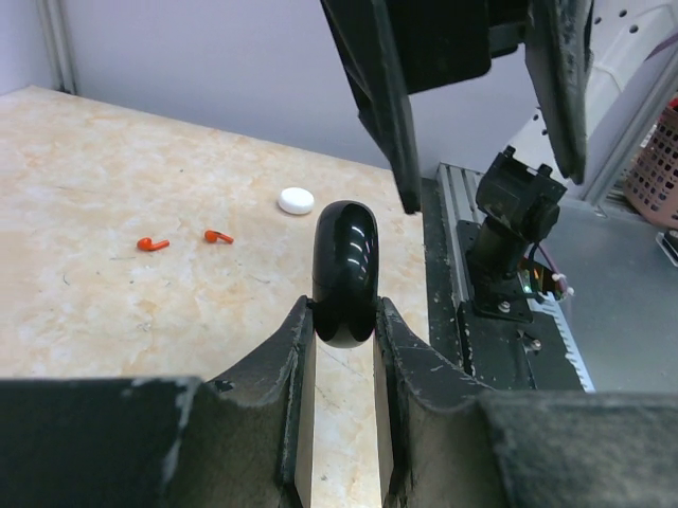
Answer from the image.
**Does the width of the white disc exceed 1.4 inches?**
yep

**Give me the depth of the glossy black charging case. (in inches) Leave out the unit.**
4.8

